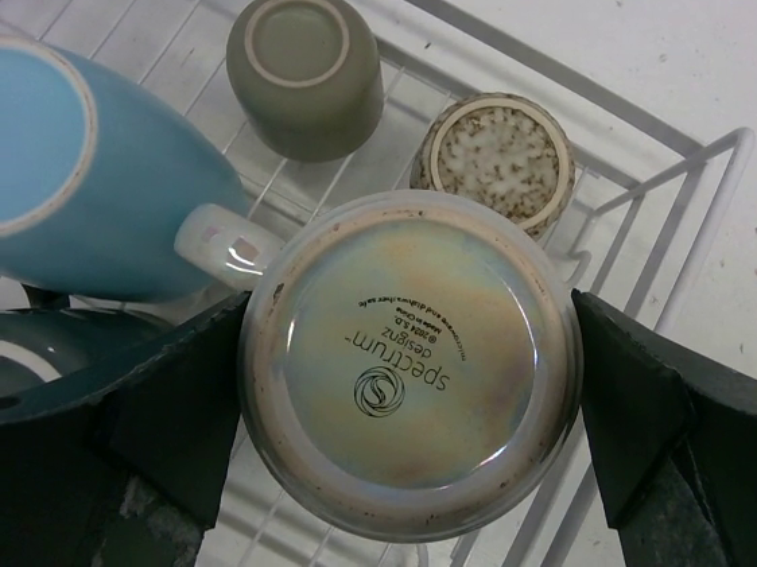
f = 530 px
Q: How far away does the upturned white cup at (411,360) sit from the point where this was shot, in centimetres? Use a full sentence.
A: The upturned white cup at (411,360) sits 11.8 cm from the camera.
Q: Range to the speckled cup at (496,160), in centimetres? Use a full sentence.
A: Along the camera's viewing axis, the speckled cup at (496,160) is 21.8 cm out.
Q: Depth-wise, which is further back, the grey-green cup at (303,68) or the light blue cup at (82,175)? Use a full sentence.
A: When the grey-green cup at (303,68) and the light blue cup at (82,175) are compared by camera distance, the farther is the grey-green cup.
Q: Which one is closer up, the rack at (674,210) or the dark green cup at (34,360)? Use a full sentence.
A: Between the rack at (674,210) and the dark green cup at (34,360), the lens is nearest to the dark green cup.
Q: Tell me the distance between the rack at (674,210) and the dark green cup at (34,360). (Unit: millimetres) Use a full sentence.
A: The rack at (674,210) and the dark green cup at (34,360) are 217 mm apart.
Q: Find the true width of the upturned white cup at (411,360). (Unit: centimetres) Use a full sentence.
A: The width of the upturned white cup at (411,360) is 7.9 cm.
